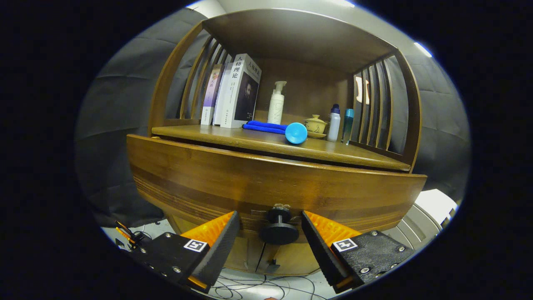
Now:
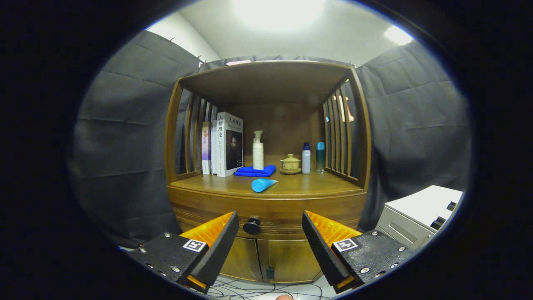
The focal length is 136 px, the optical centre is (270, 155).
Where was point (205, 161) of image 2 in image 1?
[207, 107]
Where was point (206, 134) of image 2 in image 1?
[216, 77]
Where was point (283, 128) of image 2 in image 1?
[308, 88]
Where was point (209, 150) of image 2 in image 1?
[215, 95]
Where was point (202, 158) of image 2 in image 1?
[203, 104]
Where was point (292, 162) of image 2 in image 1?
[318, 123]
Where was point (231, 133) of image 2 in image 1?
[248, 79]
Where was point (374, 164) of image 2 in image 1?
hidden
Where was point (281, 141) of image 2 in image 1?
[303, 101]
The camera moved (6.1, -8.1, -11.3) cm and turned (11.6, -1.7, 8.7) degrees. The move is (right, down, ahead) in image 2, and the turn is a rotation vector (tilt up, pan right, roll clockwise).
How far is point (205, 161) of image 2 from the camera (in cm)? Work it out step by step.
Same point in image 1: (207, 107)
Lens distortion: too large to triangulate
Depth ≈ 49.3 cm
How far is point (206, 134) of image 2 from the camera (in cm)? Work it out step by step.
Same point in image 1: (216, 77)
Lens distortion: too large to triangulate
Depth ≈ 49.1 cm
